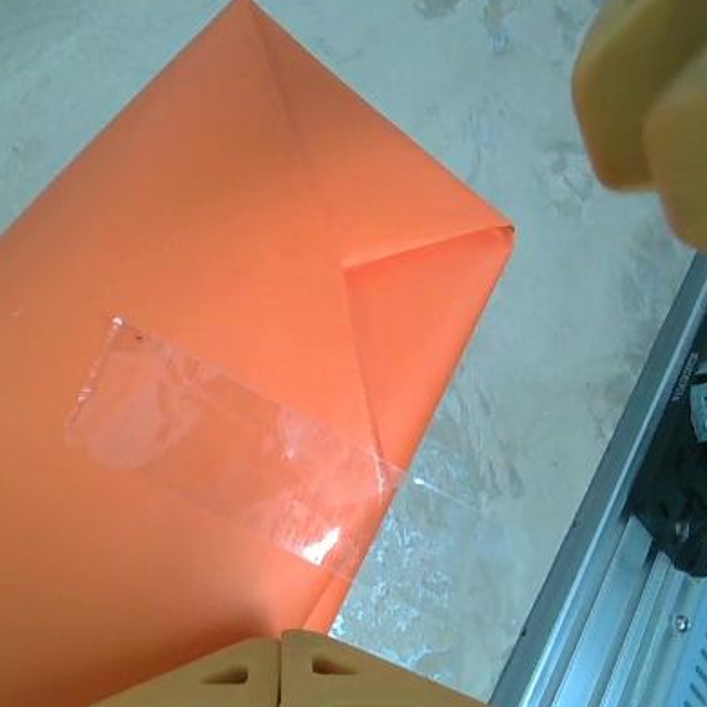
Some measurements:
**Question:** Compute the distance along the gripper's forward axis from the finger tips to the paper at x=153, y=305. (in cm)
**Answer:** approx. 2.0 centimeters

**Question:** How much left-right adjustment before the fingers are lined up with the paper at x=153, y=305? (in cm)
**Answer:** 1.7 centimeters to the left

